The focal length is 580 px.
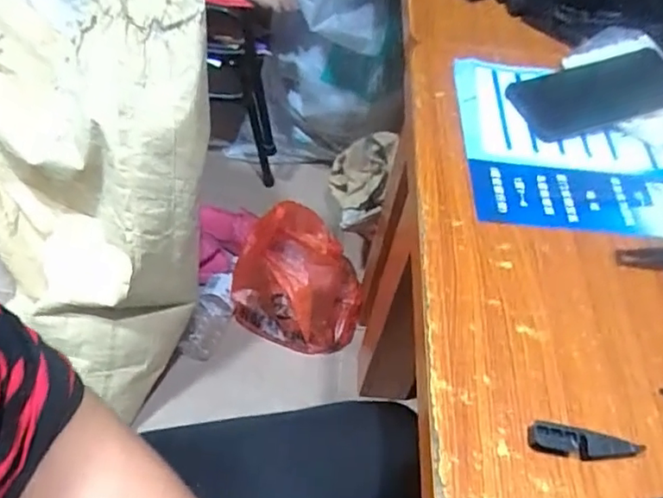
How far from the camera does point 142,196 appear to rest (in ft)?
2.264

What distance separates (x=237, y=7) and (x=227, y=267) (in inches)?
17.98

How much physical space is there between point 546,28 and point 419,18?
143 mm

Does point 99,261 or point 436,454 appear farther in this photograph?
point 99,261

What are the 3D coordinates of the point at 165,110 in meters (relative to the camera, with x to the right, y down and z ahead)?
(-0.193, -0.159, 0.673)

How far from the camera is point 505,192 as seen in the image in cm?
49.2

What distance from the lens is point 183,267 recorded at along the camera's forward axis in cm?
78.2

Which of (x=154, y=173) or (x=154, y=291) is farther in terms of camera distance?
(x=154, y=291)

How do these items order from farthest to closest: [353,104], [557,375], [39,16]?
[353,104]
[39,16]
[557,375]

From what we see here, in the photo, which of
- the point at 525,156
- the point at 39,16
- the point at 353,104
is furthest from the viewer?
the point at 353,104

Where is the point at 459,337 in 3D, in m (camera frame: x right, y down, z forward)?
(0.086, 0.061, 0.398)

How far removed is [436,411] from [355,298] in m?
0.704

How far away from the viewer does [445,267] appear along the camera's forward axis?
1.433 ft

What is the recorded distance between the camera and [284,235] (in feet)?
3.368

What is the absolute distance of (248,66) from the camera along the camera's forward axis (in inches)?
42.21

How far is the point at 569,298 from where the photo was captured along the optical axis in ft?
1.410

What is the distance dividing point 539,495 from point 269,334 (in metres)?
0.736

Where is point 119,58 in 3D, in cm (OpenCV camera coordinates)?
(-24.3, -21.7, 66.5)

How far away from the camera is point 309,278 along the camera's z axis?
1020 millimetres

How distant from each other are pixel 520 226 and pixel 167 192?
42.3 cm

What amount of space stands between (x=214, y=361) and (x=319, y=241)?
292mm

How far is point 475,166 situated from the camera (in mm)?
511

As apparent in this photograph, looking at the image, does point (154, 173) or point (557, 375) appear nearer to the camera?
point (557, 375)
